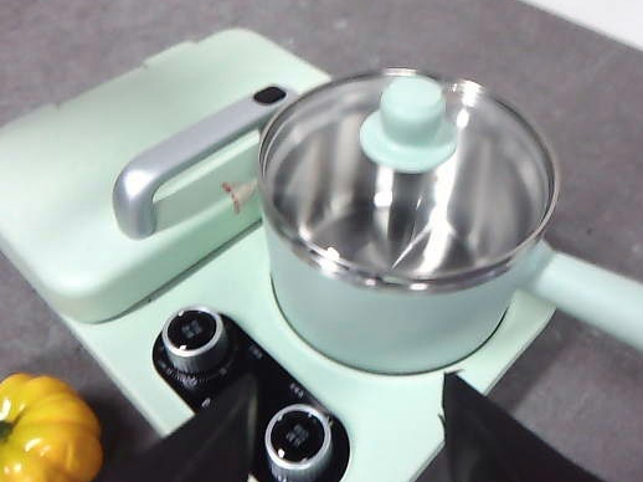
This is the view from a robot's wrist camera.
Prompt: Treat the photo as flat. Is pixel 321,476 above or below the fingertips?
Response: below

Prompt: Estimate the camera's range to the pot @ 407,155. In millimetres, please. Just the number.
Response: 275

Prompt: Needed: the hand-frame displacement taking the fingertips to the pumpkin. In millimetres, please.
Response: left by 171, down by 124, forward by 135

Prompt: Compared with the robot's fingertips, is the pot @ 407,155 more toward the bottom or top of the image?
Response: top

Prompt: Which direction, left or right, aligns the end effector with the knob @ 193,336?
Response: left

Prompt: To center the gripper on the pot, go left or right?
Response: right

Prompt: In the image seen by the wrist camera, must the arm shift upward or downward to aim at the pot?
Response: up

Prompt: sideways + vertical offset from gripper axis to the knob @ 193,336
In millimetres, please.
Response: left by 86, down by 80

